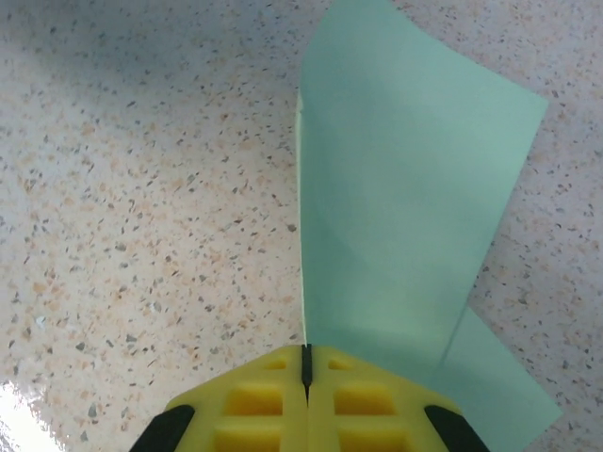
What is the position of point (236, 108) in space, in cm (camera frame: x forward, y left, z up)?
(18.3, 3.3, 6.0)

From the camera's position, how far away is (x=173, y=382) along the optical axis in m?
0.130

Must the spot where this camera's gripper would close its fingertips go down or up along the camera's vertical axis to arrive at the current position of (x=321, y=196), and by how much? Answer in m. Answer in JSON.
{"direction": "up", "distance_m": 0.049}

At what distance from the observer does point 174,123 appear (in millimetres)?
178

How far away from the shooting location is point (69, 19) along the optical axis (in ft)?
0.674

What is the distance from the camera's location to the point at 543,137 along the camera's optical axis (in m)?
0.183

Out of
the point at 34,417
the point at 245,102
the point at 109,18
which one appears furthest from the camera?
the point at 109,18

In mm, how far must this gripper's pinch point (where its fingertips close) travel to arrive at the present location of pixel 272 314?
50

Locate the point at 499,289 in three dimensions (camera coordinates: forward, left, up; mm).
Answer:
(149, -80, -24)

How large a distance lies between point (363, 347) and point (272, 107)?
0.396 ft

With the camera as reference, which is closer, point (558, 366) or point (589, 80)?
point (558, 366)

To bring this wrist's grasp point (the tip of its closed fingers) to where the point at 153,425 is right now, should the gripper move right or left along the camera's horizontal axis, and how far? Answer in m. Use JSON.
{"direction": "left", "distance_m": 0.025}

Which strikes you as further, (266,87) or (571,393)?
(266,87)

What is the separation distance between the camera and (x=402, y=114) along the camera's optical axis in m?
0.185

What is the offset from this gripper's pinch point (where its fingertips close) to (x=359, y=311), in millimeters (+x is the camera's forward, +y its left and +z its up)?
(50, -21, 3)

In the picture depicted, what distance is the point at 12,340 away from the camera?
0.439 ft

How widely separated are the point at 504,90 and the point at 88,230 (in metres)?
0.215

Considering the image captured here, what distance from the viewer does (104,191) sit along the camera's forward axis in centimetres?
16.1

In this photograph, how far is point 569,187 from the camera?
0.561 feet

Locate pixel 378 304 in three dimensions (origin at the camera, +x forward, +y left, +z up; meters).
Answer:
(0.145, -0.030, -0.029)

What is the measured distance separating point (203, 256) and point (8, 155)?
0.347 feet

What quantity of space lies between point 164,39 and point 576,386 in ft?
0.821

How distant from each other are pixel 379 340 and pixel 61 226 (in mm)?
138

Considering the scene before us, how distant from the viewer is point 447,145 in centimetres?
17.8

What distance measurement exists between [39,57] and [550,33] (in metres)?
0.288

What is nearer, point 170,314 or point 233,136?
point 170,314

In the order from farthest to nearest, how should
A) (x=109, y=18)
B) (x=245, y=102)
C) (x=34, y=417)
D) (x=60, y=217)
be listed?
(x=109, y=18), (x=245, y=102), (x=60, y=217), (x=34, y=417)
